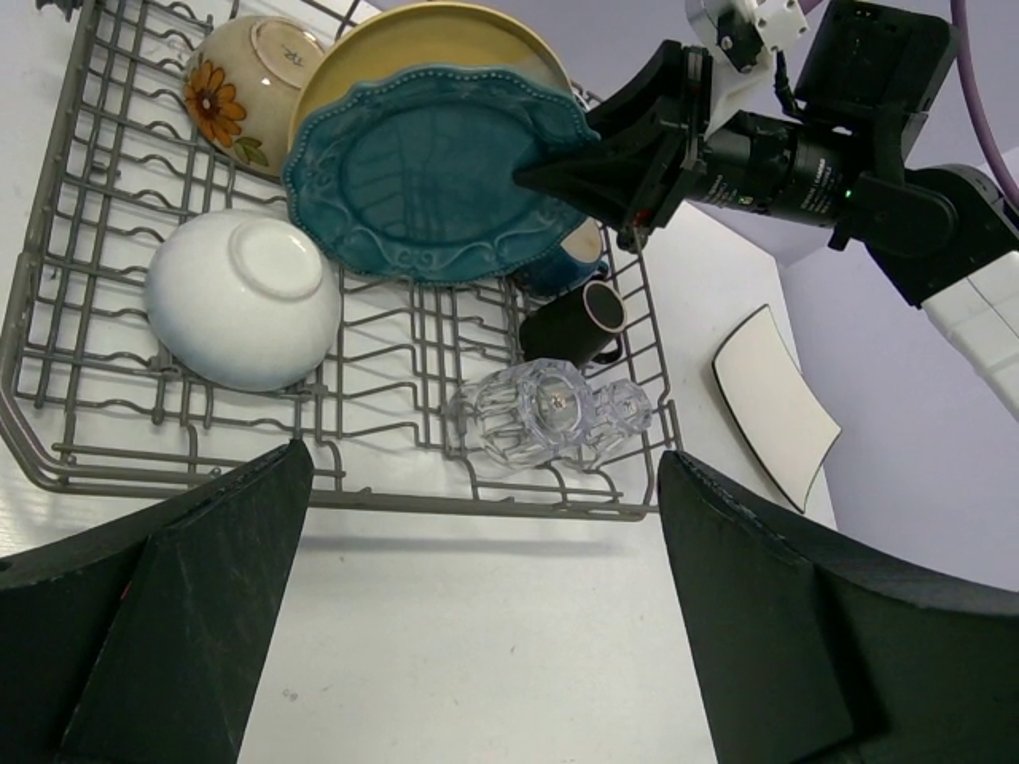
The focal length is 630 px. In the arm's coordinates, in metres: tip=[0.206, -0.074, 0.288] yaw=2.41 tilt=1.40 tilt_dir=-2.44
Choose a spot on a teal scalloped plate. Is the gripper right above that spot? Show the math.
Teal scalloped plate: pixel (398, 171)
Where the gripper would land: (192, 593)
Error right in the picture ≈ 0.041 m
Error up in the picture ≈ 0.255 m
Picture right, in the arm's axes = (cos(yaw), sin(yaw)) = (cos(2.41), sin(2.41)) = (-0.744, 0.668)
Picture up, in the arm's axes = (-sin(yaw), cos(yaw)) = (-0.668, -0.744)
Move = error right × picture right + error up × picture up = 0.041 × (-0.744, 0.668) + 0.255 × (-0.668, -0.744) = (-0.201, -0.162) m
Target = tip + move = (0.206, -0.074) + (-0.201, -0.162) = (0.005, -0.236) m
Length of the move = √((-0.201)² + (-0.162)²) = 0.258 m
Lined up (within 0.02 m)? 0.258 ≥ 0.02, so no
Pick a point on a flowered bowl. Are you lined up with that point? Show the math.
Flowered bowl: pixel (245, 75)
Where the gripper would land: (192, 593)
Error right in the picture ≈ -0.056 m (as if seen from straight overhead; perspective puts the point's pixel right of the landing spot)
Error up in the picture ≈ 0.320 m
Picture right, in the arm's axes = (cos(yaw), sin(yaw)) = (cos(2.41), sin(2.41)) = (-0.744, 0.668)
Picture up, in the arm's axes = (-sin(yaw), cos(yaw)) = (-0.668, -0.744)
Move = error right × picture right + error up × picture up = -0.056 × (-0.744, 0.668) + 0.320 × (-0.668, -0.744) = (-0.172, -0.275) m
Target = tip + move = (0.206, -0.074) + (-0.172, -0.275) = (0.034, -0.349) m
Length of the move = √((-0.172)² + (-0.275)²) = 0.324 m
Lined up (within 0.02 m)? 0.324 ≥ 0.02, so no
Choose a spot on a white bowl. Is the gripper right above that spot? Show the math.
White bowl: pixel (242, 295)
Where the gripper would land: (192, 593)
Error right in the picture ≈ -0.024 m (as if seen from straight overhead; perspective puts the point's pixel right of the landing spot)
Error up in the picture ≈ 0.151 m
Picture right, in the arm's axes = (cos(yaw), sin(yaw)) = (cos(2.41), sin(2.41)) = (-0.744, 0.668)
Picture up, in the arm's axes = (-sin(yaw), cos(yaw)) = (-0.668, -0.744)
Move = error right × picture right + error up × picture up = -0.024 × (-0.744, 0.668) + 0.151 × (-0.668, -0.744) = (-0.083, -0.128) m
Target = tip + move = (0.206, -0.074) + (-0.083, -0.128) = (0.123, -0.202) m
Length of the move = √((-0.083)² + (-0.128)²) = 0.153 m
Lined up (within 0.02 m)? 0.153 ≥ 0.02, so no
